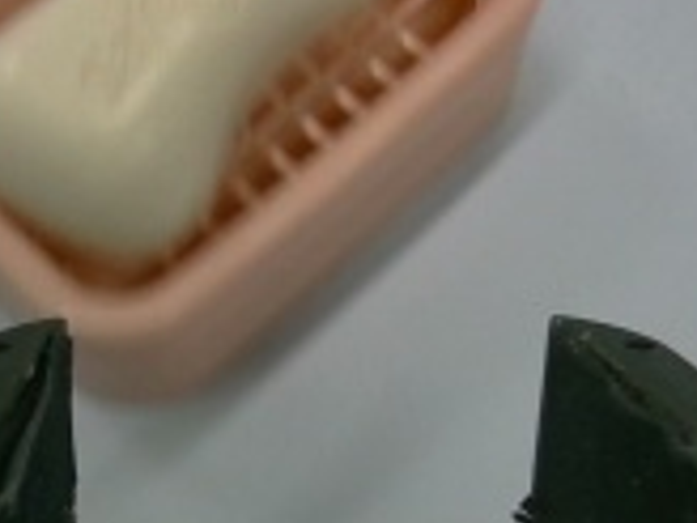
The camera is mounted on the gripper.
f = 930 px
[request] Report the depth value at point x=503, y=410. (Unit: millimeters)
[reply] 181 mm.
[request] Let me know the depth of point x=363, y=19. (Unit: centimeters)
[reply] 18.9 cm.
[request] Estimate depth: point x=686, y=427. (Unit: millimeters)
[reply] 80 mm.
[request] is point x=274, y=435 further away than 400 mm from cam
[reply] No.
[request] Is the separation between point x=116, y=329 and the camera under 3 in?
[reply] No.
